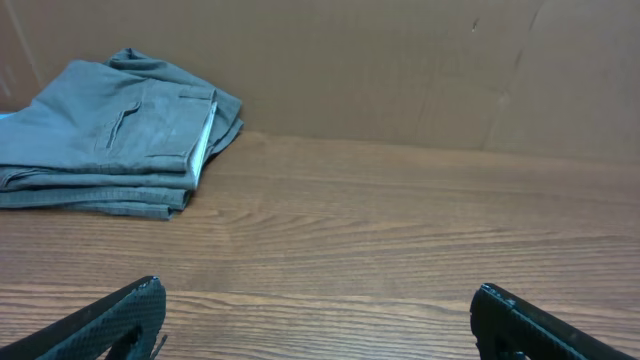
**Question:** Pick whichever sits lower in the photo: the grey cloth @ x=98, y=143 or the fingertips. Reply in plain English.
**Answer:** In the photo, the fingertips appear lower than the grey cloth @ x=98, y=143.

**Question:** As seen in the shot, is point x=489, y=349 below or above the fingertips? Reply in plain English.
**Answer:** Point x=489, y=349 appears below the fingertips in the shot.

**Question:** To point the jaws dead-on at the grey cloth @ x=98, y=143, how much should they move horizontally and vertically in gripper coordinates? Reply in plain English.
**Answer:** In the tool frame, pointing the fingers straight at the grey cloth @ x=98, y=143 calls for a shift of 26.3 centimetres to the left and 5.5 centimetres down.

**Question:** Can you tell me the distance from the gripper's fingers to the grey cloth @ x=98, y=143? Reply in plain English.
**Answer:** Right now, the grey cloth is 39.5 centimetres from the gripper tips.

